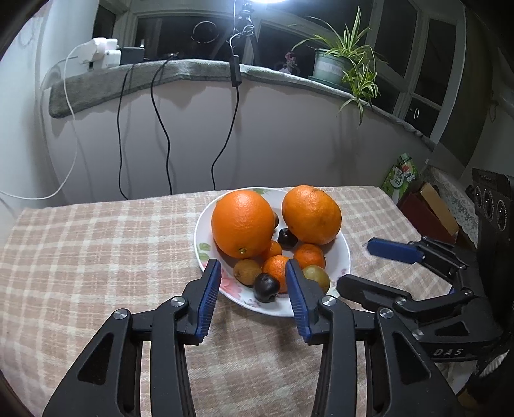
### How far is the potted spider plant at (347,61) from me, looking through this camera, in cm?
37.8 cm

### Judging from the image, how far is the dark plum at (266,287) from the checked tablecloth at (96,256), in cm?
19.7 cm

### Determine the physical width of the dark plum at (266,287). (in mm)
21 mm

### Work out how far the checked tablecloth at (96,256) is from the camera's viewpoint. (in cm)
17.4 cm

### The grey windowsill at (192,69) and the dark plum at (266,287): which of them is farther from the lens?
the grey windowsill

